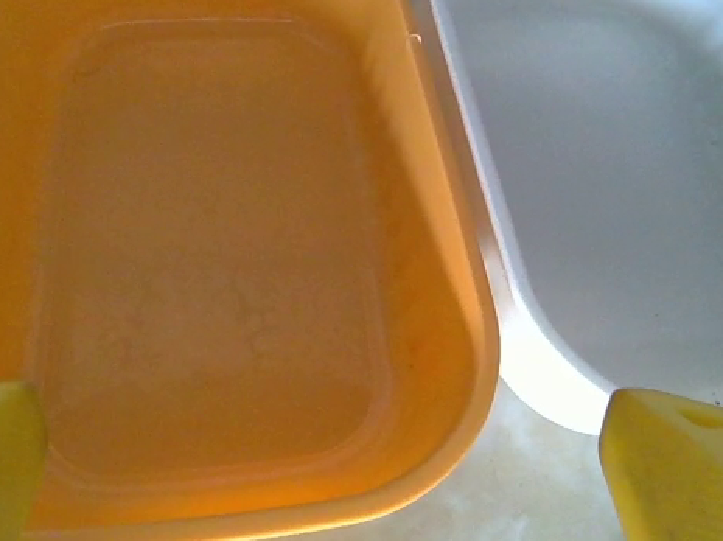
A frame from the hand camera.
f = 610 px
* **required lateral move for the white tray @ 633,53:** Right
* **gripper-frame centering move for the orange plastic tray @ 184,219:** 56 millimeters to the left; 45 millimeters down
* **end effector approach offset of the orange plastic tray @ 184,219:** 147 millimeters
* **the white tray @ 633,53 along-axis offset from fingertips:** 251 millimeters
